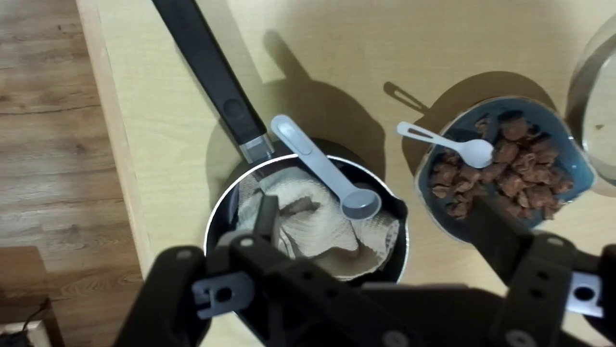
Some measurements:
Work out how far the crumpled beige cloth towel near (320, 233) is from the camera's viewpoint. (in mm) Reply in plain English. From where the picture was taken, the crumpled beige cloth towel near (320, 233) is about 358mm away.
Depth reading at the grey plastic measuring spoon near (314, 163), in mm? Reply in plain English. The grey plastic measuring spoon near (314, 163) lies at roughly 321mm from the camera.
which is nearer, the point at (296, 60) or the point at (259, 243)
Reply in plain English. Looking at the point at (296, 60) and the point at (259, 243), the camera sits closer to the point at (259, 243).
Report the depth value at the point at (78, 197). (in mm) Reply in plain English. The point at (78, 197) sits 1187mm from the camera.
